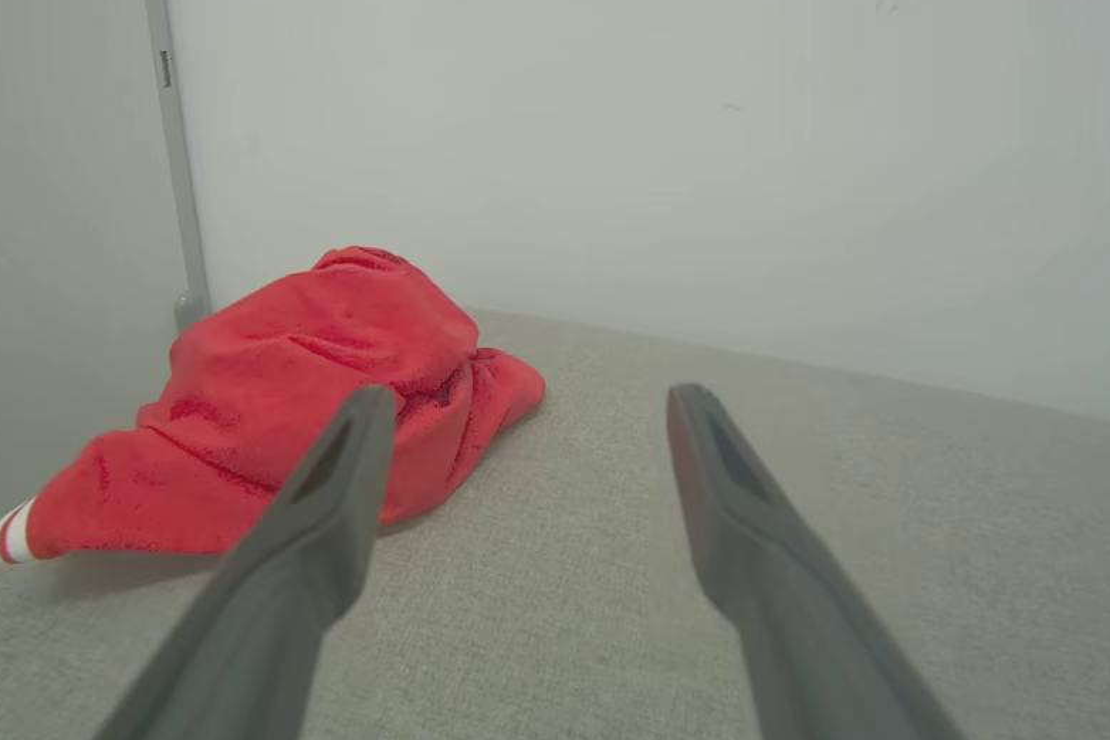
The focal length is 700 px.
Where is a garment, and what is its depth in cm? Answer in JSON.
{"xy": [290, 422], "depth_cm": 28.2}
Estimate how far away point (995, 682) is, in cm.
25.4
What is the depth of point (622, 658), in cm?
26.0
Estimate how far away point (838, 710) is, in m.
0.059
